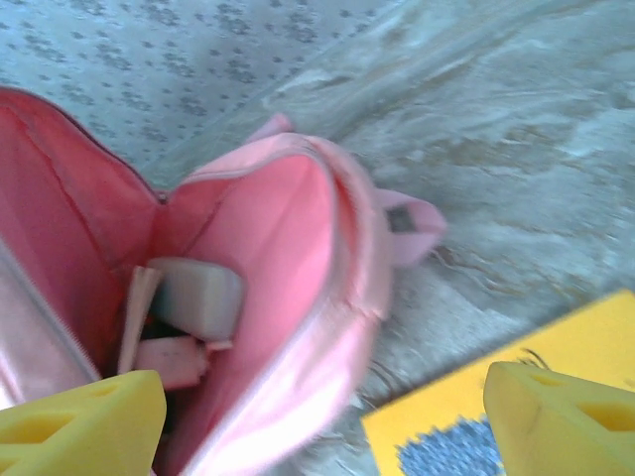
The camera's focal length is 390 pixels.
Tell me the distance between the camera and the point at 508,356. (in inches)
From the viewpoint of this photo, the point at 508,356 is 10.3 inches away.

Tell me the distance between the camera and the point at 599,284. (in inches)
From the viewpoint of this photo, the point at 599,284 is 10.0 inches away.

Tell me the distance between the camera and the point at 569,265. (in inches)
From the viewpoint of this photo, the point at 569,265 is 10.6 inches away.

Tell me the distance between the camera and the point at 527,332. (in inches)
From the viewpoint of this photo, the point at 527,332 is 10.8 inches away.

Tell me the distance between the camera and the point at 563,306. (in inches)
From the viewpoint of this photo, the point at 563,306 is 10.4 inches away.

